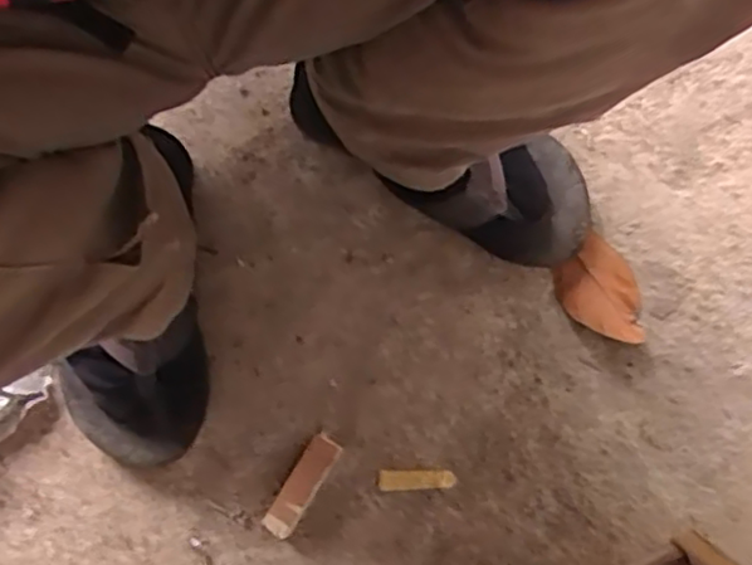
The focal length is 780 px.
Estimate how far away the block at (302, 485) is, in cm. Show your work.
Opposite edges: (331, 437), (271, 535)
Physical span ≈ 8.7 cm
Span in the image = √((331 − 271)² + (535 − 437)²) = 115 px
Distance = focal length × physical span ÷ span in the image = 780 × 8.7 ÷ 115 = 59.0 cm
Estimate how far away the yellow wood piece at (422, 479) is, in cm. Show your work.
Opposite edges: (377, 481), (456, 480)
Physical span ≈ 6.2 cm
Span in the image = √((456 − 377)² + (481 − 480)²) = 79 px
Distance = focal length × physical span ÷ span in the image = 780 × 6.2 ÷ 79 = 61.2 cm
